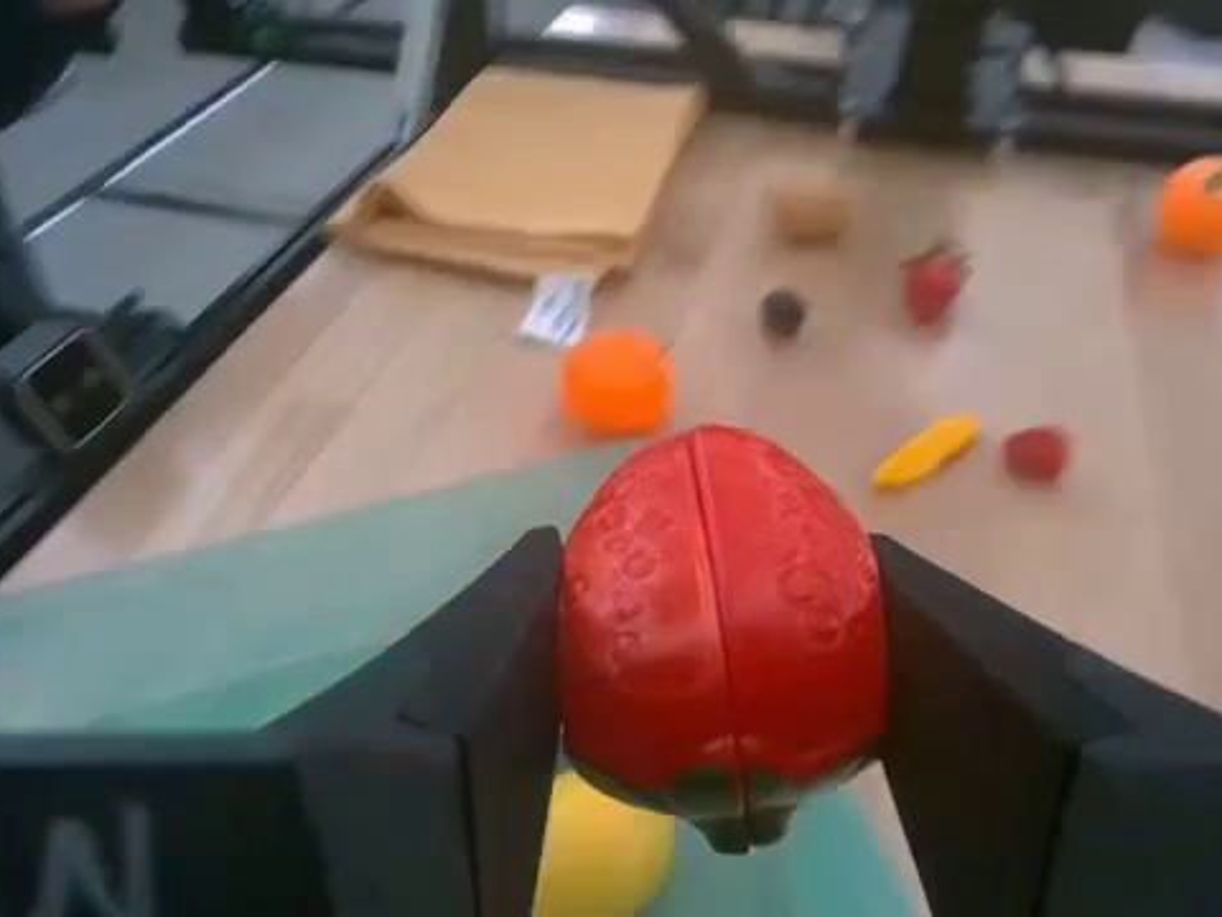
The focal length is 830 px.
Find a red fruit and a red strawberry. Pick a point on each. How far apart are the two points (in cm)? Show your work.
Red fruit: at (1037, 447), depth ≈ 36.4 cm
Red strawberry: at (935, 271), depth ≈ 43.8 cm
Offset in the image plane ≈ 9.6 cm
Depth offset = 43.8 - 36.4 = 7.4 cm
Total distance = √(offset in the image plane² + depth offset²) = √(9.6² + 7.4²) = 12.1 cm
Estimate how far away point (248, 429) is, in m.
0.401
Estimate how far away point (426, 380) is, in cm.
42.2
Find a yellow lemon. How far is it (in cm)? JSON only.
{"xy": [609, 839], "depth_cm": 22.4}
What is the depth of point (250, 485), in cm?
37.5
